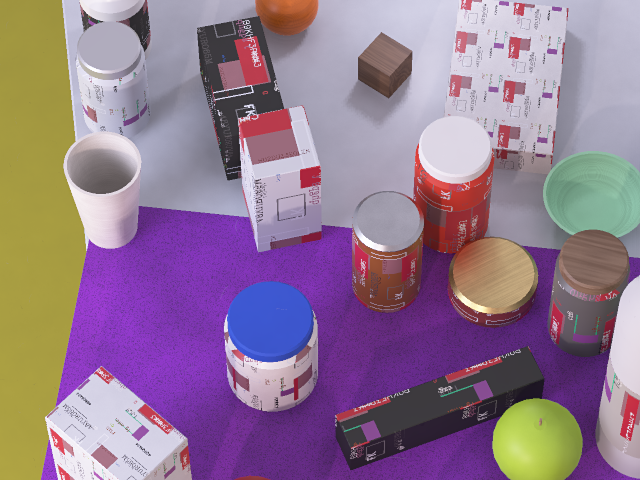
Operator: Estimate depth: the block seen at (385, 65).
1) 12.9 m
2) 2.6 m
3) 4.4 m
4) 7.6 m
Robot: 2) 2.6 m
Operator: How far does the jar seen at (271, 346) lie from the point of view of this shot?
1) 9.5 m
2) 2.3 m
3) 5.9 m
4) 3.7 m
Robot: 2) 2.3 m
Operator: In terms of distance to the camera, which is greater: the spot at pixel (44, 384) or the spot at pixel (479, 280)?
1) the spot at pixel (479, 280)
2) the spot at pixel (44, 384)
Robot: 2) the spot at pixel (44, 384)
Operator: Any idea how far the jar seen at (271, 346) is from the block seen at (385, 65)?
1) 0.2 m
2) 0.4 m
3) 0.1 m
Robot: 2) 0.4 m
